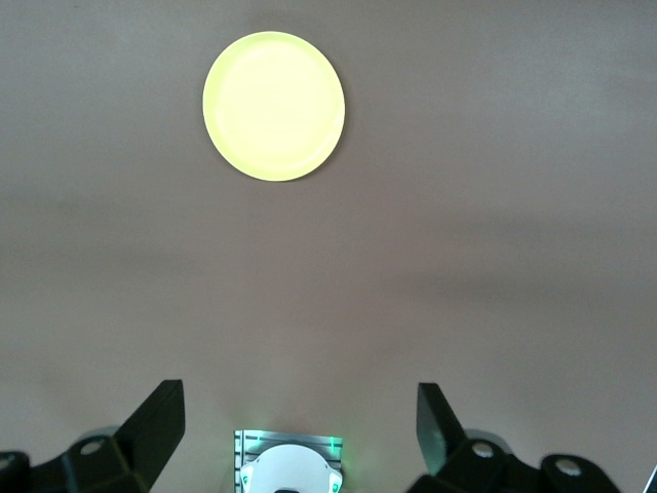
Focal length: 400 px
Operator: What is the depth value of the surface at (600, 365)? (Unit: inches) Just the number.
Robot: 25.5
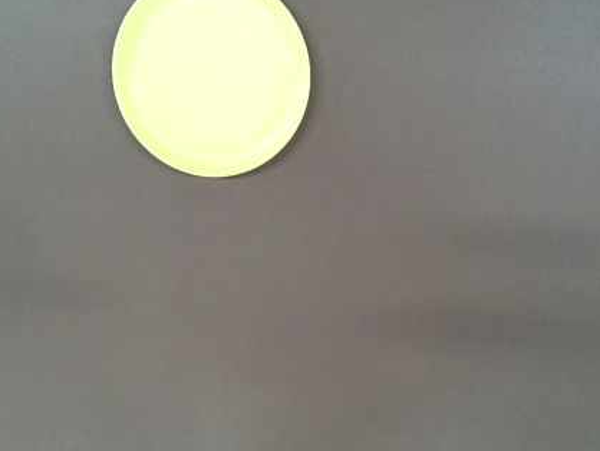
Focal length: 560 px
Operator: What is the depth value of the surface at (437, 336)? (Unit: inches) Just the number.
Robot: 23.9
